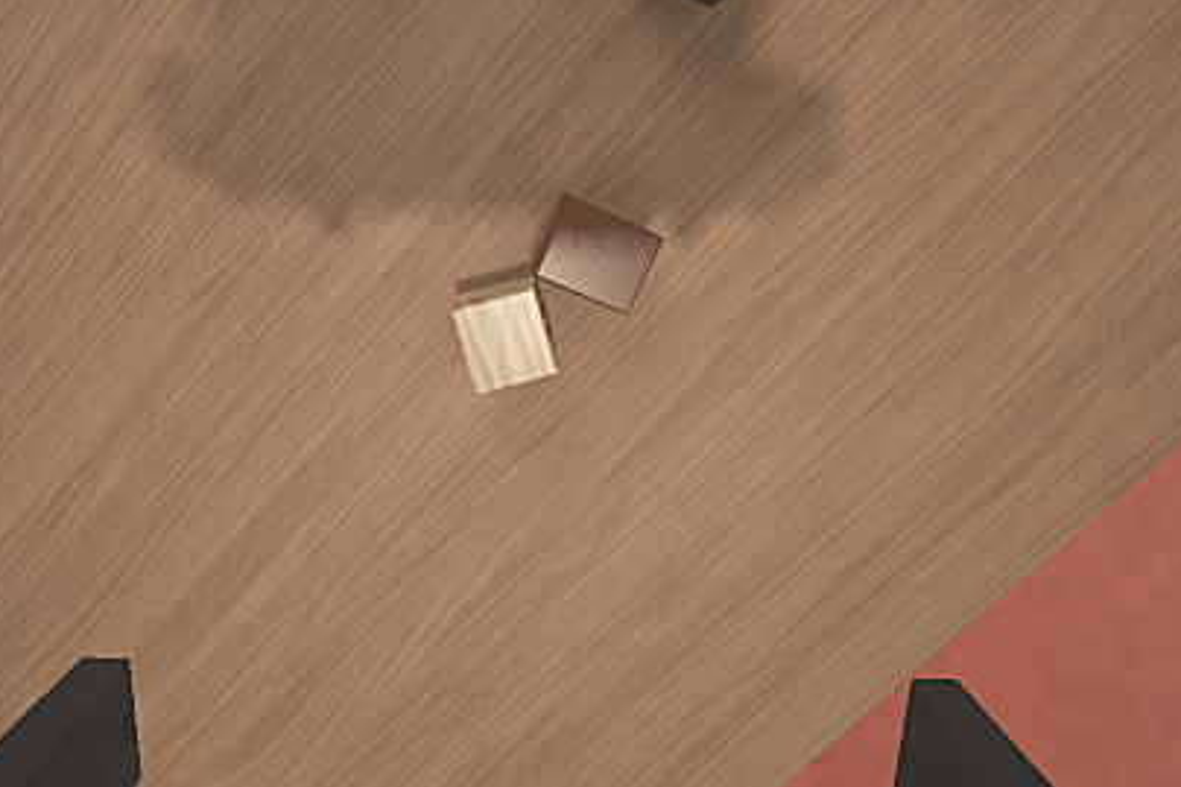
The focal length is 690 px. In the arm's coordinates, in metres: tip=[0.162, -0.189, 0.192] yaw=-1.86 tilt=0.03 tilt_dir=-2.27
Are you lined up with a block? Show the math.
Block: at (504, 334)
Spot straight below the gripper: (520, 346)
Error right in the picture: about -0.007 m
Error up in the picture: about 0.004 m
Picture right, in the arm's axes = (cos(yaw), sin(yaw)) = (cos(-1.86), sin(-1.86)) = (-0.285, -0.958)
Picture up, in the arm's axes = (-sin(yaw), cos(yaw)) = (0.958, -0.285)
Move = error right * picture right + error up * picture up = -0.007 * (-0.285, -0.958) + 0.004 * (0.958, -0.285) = (0.006, 0.006) m
Target = tip + move = (0.162, -0.189) + (0.006, 0.006) = (0.168, -0.183) m
Distance to move = sqrt(0.006^2 + 0.006^2) = 0.008 m
Lined up (within 0.02 m)? 0.008 < 0.02, so yes
